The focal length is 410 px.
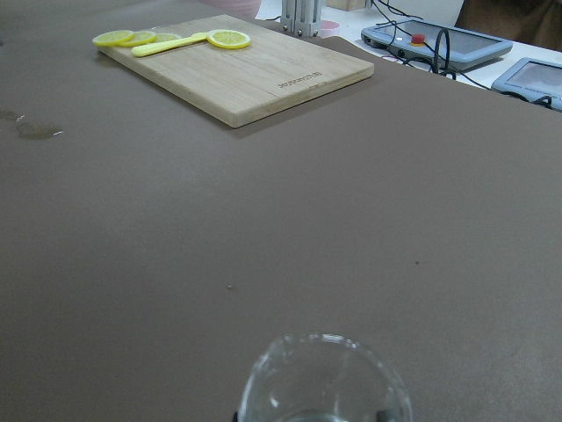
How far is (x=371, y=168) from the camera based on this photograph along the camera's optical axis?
0.368 metres

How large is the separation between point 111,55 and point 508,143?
0.515 metres

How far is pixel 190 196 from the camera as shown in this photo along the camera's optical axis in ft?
1.073

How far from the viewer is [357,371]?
21.1cm

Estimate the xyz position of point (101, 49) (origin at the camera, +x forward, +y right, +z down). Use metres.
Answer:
(0.570, -0.254, -0.225)

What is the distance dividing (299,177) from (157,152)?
13.5cm

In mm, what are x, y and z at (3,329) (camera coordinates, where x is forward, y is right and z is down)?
(225, -155, 67)

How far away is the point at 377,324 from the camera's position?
9.27 inches

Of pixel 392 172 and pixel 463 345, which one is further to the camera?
pixel 392 172

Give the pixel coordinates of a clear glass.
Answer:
[323, 379]

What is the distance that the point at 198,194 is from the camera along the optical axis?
32.9 centimetres

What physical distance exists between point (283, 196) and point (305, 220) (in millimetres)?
34

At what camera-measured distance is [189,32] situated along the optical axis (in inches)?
24.66

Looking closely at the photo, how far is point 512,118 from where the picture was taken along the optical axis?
0.459 metres

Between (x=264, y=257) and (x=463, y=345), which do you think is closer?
(x=463, y=345)

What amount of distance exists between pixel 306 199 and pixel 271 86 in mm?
195

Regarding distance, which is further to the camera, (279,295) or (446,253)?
(446,253)

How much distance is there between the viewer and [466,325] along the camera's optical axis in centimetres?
23.7
